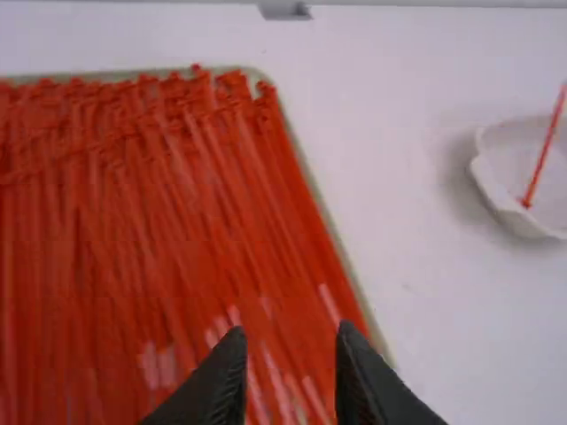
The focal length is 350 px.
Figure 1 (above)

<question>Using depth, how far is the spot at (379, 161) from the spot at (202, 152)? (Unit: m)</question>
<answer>They're about 0.173 m apart.</answer>
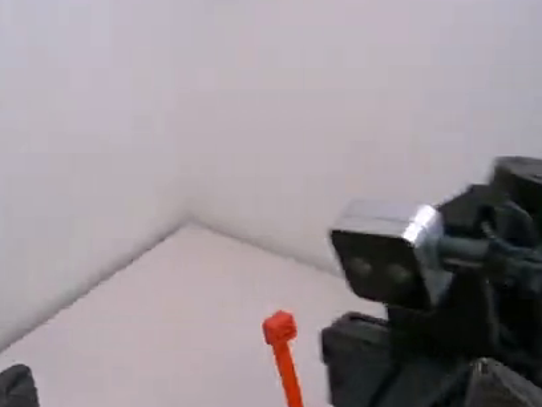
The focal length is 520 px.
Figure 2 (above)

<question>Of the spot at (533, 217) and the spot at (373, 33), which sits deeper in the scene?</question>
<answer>The spot at (373, 33) is further away.</answer>
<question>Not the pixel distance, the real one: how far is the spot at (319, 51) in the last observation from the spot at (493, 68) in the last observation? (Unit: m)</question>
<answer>0.281 m or so.</answer>
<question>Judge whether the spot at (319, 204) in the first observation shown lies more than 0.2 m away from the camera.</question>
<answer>Yes</answer>
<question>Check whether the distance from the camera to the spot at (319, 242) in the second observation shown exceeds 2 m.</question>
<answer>No</answer>
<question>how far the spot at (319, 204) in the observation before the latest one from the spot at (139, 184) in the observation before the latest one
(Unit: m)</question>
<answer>About 0.144 m, straight-line.</answer>
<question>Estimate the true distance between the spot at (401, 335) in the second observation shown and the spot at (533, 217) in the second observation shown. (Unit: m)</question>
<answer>Just about 0.085 m.</answer>
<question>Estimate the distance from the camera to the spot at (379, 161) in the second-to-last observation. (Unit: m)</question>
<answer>Roughly 0.346 m.</answer>
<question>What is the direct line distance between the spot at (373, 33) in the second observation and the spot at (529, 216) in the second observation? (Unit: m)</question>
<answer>roughly 0.681 m</answer>
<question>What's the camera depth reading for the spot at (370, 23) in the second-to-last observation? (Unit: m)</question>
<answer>I'd say 0.465 m.</answer>
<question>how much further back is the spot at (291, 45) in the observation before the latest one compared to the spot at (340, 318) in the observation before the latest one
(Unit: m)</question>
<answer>About 0.147 m further away.</answer>
